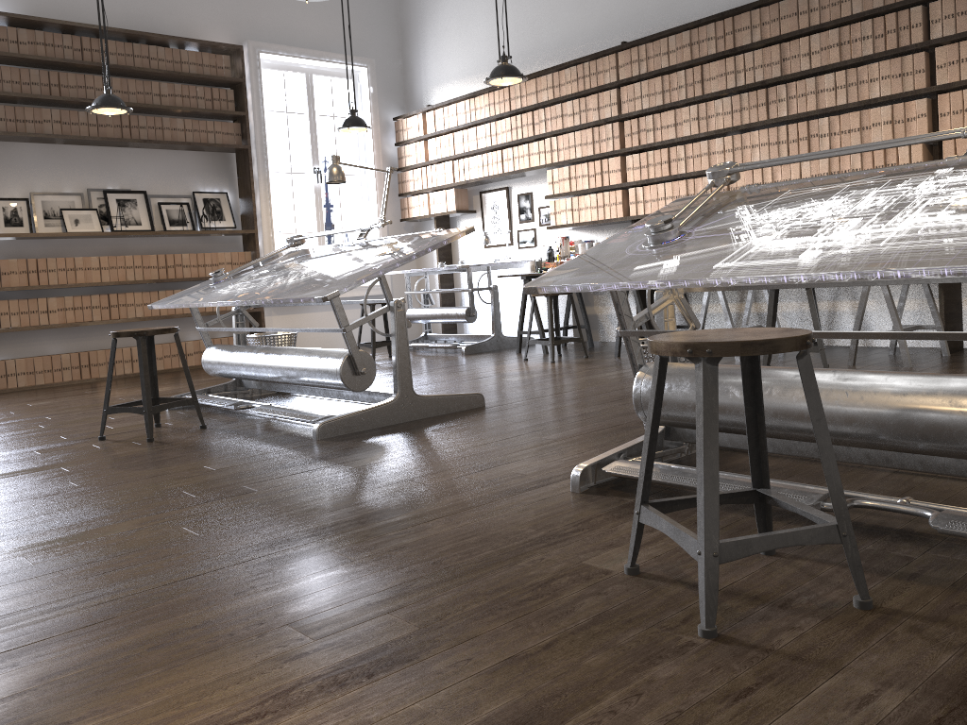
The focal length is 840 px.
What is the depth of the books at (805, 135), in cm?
567.6
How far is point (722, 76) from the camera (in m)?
6.058
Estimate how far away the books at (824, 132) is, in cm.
556.7
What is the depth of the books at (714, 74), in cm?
614.2
